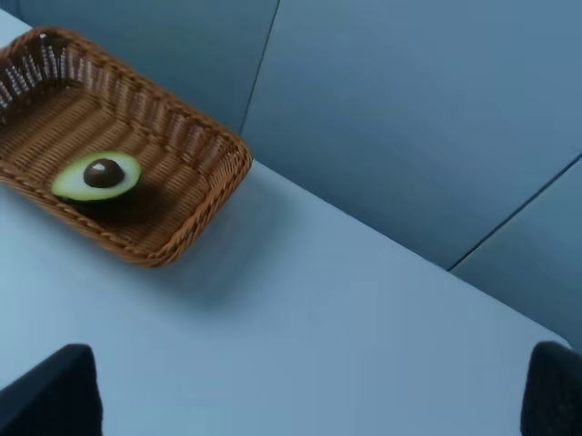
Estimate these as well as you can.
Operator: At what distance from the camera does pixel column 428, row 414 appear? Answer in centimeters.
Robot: Close to 59.5 cm.
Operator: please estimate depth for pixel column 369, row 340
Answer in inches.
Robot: About 24.5 in.
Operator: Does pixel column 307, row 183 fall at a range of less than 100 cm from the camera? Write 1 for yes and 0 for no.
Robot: 1
